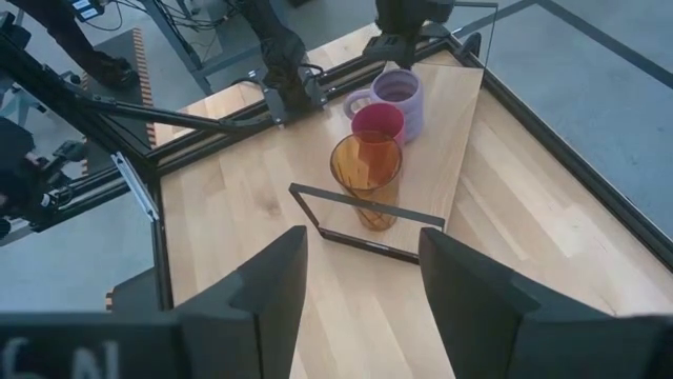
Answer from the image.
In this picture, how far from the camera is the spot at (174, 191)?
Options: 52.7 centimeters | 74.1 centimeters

74.1 centimeters

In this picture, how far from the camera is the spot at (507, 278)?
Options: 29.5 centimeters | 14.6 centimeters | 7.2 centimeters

7.2 centimeters

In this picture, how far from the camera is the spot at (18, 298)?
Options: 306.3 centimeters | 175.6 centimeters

175.6 centimeters

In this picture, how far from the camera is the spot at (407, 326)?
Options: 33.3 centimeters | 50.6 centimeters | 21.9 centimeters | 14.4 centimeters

50.6 centimeters

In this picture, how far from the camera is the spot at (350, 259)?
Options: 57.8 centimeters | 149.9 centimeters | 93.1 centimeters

57.8 centimeters

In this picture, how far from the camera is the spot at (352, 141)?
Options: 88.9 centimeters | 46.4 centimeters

46.4 centimeters

